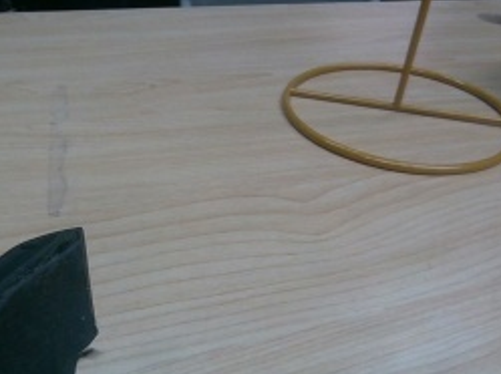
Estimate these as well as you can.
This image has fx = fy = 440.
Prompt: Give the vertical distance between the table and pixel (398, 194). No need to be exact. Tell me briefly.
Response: Pixel (398, 194) is 0 mm above the table.

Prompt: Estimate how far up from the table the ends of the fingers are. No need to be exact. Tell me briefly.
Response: To bring its tips level with the table, the hand must descend 54 mm.

